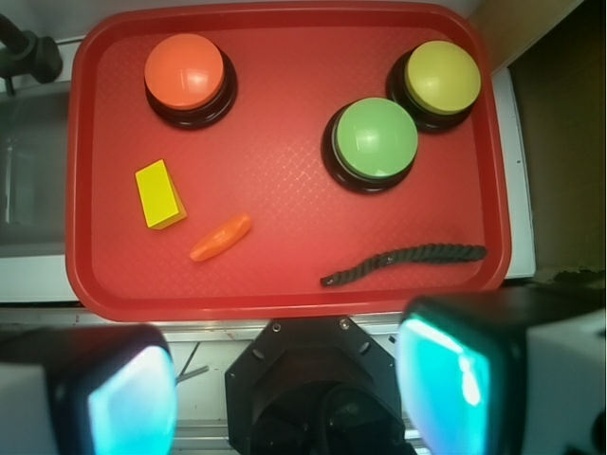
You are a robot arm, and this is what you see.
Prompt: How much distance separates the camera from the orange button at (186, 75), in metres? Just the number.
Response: 0.267

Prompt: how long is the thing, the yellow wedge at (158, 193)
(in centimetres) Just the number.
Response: 6.0

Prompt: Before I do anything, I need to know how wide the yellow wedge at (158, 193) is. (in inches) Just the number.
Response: 1.4

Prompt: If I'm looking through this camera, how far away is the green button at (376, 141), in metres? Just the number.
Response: 0.265

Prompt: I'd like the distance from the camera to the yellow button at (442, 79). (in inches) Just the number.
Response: 10.7

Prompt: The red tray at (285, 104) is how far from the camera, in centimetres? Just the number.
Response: 30.1

